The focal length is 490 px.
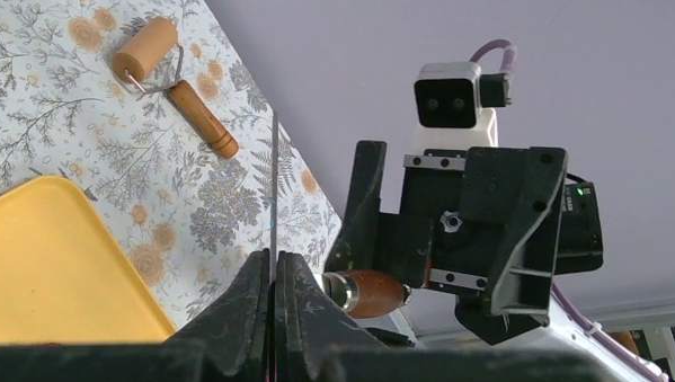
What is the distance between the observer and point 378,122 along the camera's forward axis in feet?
2.540

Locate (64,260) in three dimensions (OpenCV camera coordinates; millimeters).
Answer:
(-250, 64, 417)

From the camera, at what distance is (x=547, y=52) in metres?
0.660

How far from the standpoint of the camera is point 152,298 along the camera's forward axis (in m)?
0.474

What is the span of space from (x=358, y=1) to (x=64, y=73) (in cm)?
39.7

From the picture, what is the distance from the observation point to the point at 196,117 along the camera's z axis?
0.605 metres

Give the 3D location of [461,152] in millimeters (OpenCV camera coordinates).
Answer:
(84, -26, 345)

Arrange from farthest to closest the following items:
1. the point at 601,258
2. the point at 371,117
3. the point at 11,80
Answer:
the point at 371,117 → the point at 11,80 → the point at 601,258

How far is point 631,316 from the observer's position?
2.720 ft

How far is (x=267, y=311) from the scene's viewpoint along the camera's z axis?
0.095 m

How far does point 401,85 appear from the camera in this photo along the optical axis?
73.2 centimetres

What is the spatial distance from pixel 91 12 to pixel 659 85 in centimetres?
69.8

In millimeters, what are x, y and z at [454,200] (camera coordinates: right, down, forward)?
(78, 6, 339)

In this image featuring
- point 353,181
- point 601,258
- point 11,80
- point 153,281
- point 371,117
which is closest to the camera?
point 353,181

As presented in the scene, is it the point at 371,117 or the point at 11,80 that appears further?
the point at 371,117

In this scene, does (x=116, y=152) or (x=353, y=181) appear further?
(x=116, y=152)

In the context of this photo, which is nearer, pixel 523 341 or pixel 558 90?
pixel 523 341

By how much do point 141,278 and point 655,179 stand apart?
2.276ft

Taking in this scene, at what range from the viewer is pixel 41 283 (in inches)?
15.45

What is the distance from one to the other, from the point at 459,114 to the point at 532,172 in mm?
69

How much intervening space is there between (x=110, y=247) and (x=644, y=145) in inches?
27.20

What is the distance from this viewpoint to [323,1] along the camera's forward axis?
0.692m

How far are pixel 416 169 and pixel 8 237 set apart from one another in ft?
1.112
